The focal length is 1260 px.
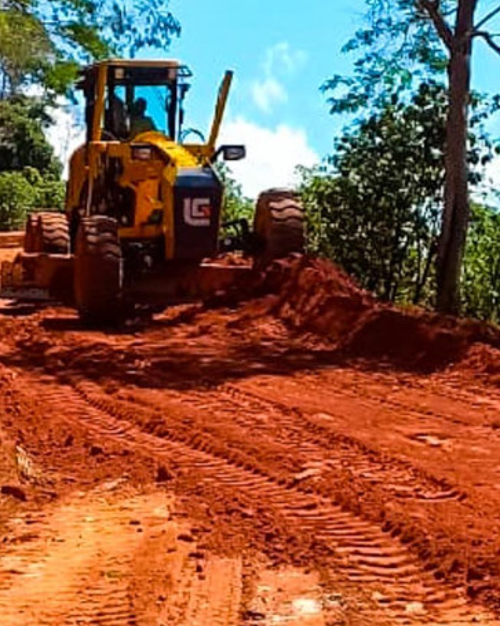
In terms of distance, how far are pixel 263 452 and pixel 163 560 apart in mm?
2349

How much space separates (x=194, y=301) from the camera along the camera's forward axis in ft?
51.2

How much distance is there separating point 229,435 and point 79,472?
1316 mm

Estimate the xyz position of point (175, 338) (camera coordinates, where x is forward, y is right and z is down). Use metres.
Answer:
(13.70, -0.81, 0.28)

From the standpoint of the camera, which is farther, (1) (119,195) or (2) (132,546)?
(1) (119,195)

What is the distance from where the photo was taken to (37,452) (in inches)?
337

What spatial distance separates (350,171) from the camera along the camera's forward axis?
1796cm

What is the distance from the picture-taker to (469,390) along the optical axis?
35.5ft

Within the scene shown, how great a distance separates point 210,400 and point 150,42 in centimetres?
1348

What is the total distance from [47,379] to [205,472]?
12.4 feet

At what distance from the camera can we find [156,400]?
1038 cm

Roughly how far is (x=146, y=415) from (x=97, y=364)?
260 centimetres

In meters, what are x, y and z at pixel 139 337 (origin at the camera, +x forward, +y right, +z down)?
(13.87, -1.21, 0.26)

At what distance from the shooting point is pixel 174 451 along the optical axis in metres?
8.58

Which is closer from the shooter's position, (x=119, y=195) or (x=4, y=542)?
(x=4, y=542)

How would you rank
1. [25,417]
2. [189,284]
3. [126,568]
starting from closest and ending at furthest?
[126,568], [25,417], [189,284]

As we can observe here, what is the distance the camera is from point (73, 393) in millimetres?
10722

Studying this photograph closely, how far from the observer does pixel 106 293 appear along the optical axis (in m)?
14.2

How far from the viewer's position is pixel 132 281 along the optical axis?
15.6 meters

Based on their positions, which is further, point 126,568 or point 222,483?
point 222,483

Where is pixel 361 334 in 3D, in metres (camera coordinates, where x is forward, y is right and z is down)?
(13.06, 1.13, 0.23)

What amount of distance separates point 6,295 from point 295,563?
434 inches

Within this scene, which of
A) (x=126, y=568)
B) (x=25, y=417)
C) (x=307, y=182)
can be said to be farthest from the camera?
(x=307, y=182)
